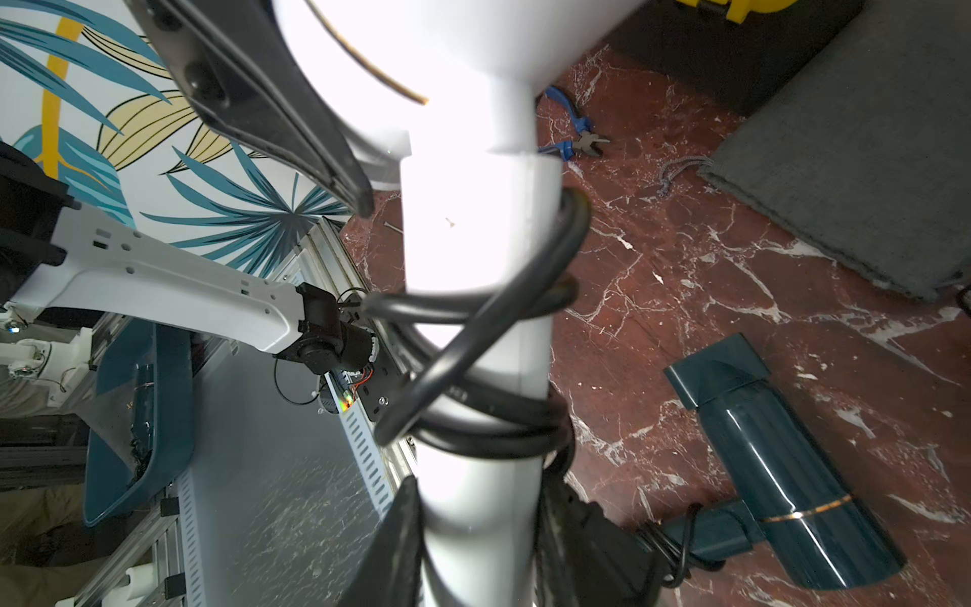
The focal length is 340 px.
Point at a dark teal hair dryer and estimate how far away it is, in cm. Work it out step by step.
Position in the image: (797, 509)
Edges: (690, 536), (817, 444)
Size in pixels = sqrt((817 - 690)^2 + (536 - 444)^2) = 157 px
Physical size: about 11.0 cm
Distance from the camera = focal length * physical size / size in pixels = 340 * 11.0 / 157 = 23.8 cm
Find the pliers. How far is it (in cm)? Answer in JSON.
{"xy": [564, 148], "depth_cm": 45.5}
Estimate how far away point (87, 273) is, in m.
0.239
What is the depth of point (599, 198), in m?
0.430
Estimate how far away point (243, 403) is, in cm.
62.9
